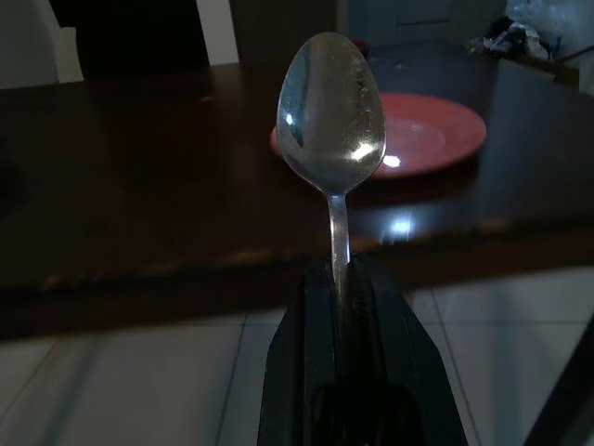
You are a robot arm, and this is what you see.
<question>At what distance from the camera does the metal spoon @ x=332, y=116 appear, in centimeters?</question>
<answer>12.7</answer>
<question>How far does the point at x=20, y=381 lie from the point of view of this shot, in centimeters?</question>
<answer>99.9</answer>
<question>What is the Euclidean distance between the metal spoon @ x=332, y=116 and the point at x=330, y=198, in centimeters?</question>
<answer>2.7</answer>
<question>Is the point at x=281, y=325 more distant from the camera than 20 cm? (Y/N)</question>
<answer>N</answer>
